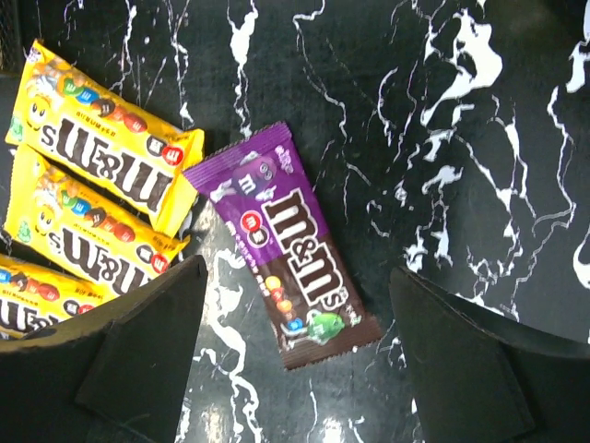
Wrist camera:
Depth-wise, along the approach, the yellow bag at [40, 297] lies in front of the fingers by 1.3 inches.
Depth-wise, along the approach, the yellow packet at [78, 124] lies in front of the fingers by 3.6 inches.
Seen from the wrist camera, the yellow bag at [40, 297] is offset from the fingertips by 6.5 inches left.
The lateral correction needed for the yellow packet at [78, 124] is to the left.
